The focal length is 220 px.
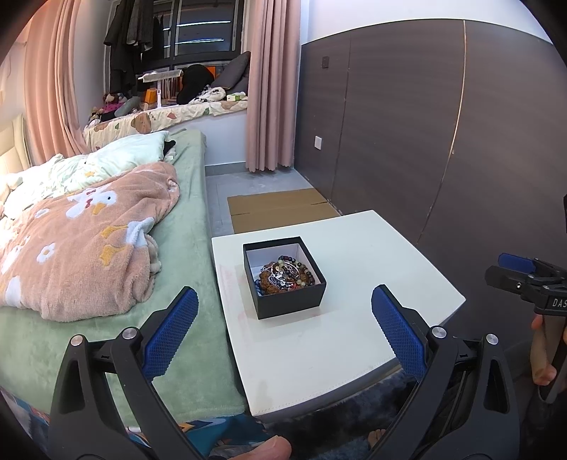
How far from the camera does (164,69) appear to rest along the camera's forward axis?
5.850 feet

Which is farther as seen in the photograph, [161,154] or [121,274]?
[161,154]

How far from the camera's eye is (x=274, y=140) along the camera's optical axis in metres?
1.711

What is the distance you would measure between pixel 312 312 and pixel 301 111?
178.7cm

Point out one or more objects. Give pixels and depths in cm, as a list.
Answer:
- white table [354,339]: 28.7 cm

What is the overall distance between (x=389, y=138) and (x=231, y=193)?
1.165m

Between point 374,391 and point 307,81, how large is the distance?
2.001m

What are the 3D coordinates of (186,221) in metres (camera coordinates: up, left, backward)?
(0.014, 0.249, -0.523)

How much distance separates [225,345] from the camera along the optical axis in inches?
10.92

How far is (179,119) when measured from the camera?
58.20 inches

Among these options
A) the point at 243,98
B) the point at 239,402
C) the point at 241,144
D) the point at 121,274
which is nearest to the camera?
the point at 239,402

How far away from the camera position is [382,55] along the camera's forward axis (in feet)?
2.405

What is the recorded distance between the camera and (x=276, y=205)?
4.869 feet

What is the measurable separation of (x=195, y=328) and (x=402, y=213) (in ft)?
3.088

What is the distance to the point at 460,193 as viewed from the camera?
0.587 m

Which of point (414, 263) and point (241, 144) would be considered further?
point (241, 144)

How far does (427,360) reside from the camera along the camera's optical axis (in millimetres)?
54

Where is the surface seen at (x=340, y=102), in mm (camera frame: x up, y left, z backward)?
(781, -356, -1173)
